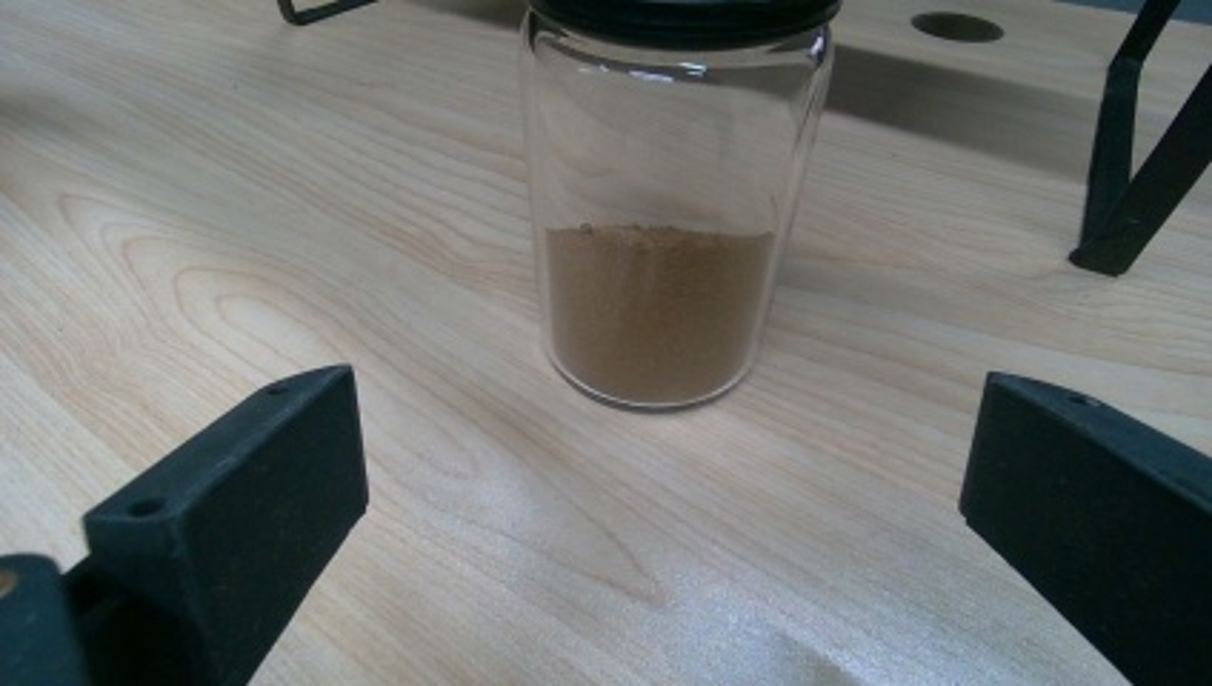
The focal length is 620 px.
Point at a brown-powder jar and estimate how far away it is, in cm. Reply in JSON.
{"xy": [673, 215], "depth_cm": 9.5}
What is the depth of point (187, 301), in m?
0.15
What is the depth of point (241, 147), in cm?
20.4
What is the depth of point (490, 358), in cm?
13.6
